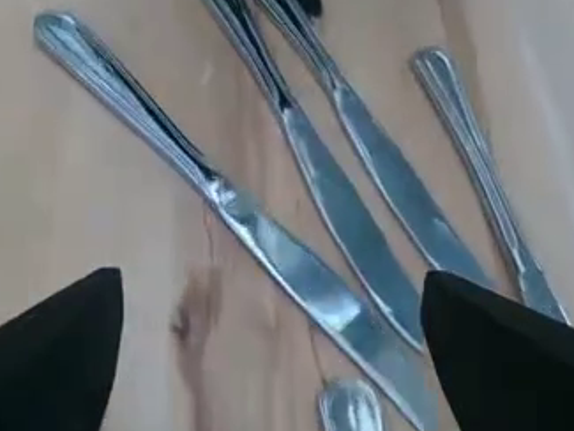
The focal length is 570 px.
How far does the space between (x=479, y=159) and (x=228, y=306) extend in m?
0.131

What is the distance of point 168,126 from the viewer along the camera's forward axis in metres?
0.224

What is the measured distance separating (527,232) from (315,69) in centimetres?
11.4

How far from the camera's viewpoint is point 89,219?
0.662ft

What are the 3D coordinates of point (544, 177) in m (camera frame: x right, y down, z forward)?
(0.114, -0.017, 0.269)

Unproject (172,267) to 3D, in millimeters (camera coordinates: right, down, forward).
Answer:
(-41, 19, 203)

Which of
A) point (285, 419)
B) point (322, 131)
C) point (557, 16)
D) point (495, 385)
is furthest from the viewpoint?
point (557, 16)

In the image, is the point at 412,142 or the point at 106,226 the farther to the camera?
the point at 412,142

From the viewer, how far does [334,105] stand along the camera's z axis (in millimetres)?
252

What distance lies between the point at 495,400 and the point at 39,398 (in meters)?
0.063

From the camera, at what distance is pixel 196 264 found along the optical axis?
207 millimetres

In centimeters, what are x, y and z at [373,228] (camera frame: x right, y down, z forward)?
(3.3, 0.5, 23.1)

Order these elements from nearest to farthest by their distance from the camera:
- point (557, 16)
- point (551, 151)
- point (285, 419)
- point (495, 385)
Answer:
point (495, 385) → point (285, 419) → point (551, 151) → point (557, 16)

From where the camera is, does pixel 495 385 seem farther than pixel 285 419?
No

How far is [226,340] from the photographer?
0.199m

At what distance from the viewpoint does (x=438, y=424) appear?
0.209 meters

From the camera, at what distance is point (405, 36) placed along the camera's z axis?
11.12 inches

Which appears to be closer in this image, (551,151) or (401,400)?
(401,400)

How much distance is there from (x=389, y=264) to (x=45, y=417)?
0.568ft

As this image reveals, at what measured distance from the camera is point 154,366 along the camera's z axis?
7.41 inches

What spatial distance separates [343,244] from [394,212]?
2.8 centimetres

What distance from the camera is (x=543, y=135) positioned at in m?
0.279

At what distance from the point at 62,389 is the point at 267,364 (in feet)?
0.429
